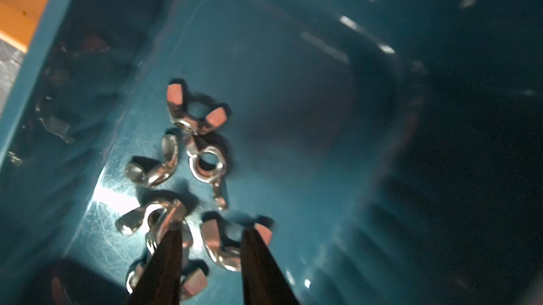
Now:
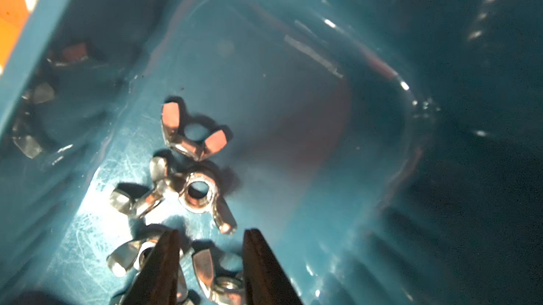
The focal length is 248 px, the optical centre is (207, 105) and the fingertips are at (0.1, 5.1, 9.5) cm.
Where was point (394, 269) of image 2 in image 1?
[392, 232]
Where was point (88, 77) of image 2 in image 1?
[100, 58]
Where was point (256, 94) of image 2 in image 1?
[253, 73]
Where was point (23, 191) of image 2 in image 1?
[47, 166]
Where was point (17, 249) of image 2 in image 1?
[41, 216]
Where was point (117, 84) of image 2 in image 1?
[125, 69]
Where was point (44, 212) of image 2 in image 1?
[66, 183]
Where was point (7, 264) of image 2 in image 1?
[32, 231]
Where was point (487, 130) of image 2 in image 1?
[479, 87]
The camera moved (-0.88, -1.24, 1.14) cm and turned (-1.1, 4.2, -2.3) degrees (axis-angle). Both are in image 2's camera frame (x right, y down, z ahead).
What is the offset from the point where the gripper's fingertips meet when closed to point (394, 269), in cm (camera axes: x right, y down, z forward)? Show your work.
Match in image 1: (392, 232)
Lens distortion: small
Without the rotation = (392, 232) rotated by (1.1, -4.2, 2.3) degrees = (359, 227)
Shift in y = 227 − 269 = -42 px
Pixels from centre = 227 − 105 = 122 px
Depth = (focal length × move down − pixels from centre × move ahead) / shift = (248 × (-1.24) − 122 × 1.14) / (-42) = (-307.52 − 139.08) / (-42) = -446.6 / (-42) = 10.6 cm
Right of the camera ≈ 8.0 cm
Down from the camera ≈ 6.6 cm
Offset = (right, down, depth) − fingertips = (8.0, 6.6, 10.6) − (0.1, 5.1, 9.5) = (7.9, 1.5, 1.1) cm
Is that point where the fingertips would close? no
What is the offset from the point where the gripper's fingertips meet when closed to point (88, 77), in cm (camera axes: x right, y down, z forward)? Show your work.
Match in image 1: (100, 58)
Lens distortion: small, but non-square pixels can throw off triangulation
Depth by eye ≈ 8.0 cm
Right of the camera = (x − centre x) × depth / focal length = (88 − 207) × 8.0 / 248 = -3.8 cm
Down from the camera = (y − centre y) × depth / focal length = (77 − 105) × 8.0 / 248 = -0.9 cm
Offset = (right, down, depth) − fingertips = (-3.8, -0.9, 8.0) − (0.1, 5.1, 9.5) = (-3.9, -6.0, -1.5) cm
Is that point where the fingertips would close? no
